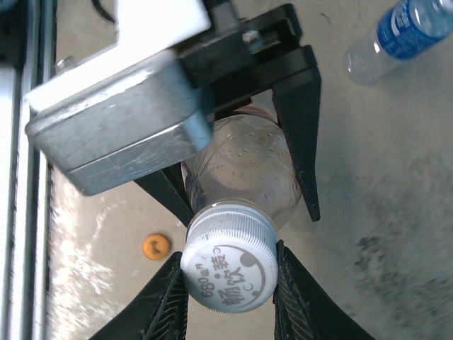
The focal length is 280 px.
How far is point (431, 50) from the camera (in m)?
0.435
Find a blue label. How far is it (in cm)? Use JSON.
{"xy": [401, 39], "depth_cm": 30.8}
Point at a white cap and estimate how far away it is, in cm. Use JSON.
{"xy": [228, 261], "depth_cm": 8.0}
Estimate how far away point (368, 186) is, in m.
0.382
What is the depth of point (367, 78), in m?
0.398
